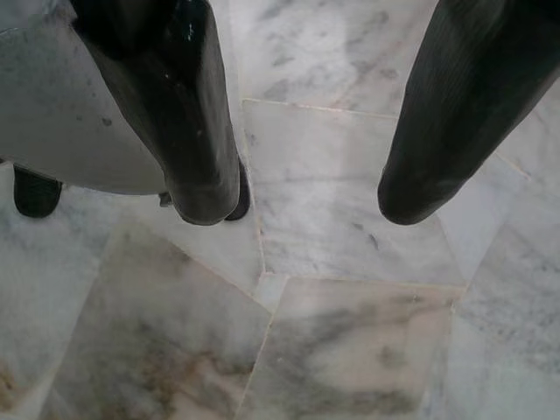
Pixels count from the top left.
From the lens, the point at column 71, row 371 is about 57.8 centimeters away.
In this image, the depth of the point at column 287, row 95 is roughly 63.0 centimeters.
Measured from the camera, the point at column 104, row 326 is 58.5 centimeters away.
The Euclidean distance from the point at column 269, row 281 to the point at column 104, row 326 measures 29.3 centimeters.
